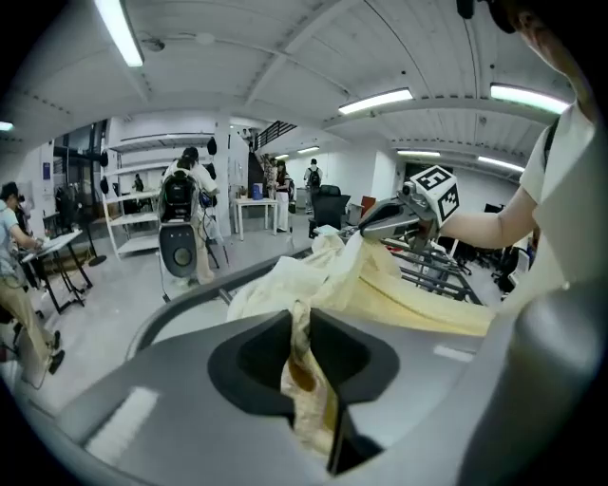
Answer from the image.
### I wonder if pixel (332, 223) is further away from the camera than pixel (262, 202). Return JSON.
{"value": false}

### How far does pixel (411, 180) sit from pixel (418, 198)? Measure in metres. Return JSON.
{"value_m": 0.04}

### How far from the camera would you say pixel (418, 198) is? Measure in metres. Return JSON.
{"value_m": 0.21}

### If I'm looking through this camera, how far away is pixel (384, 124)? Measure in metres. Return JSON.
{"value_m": 2.63}

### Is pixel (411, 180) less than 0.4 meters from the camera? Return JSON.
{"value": true}

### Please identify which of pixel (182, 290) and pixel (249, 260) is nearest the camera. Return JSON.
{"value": "pixel (182, 290)"}

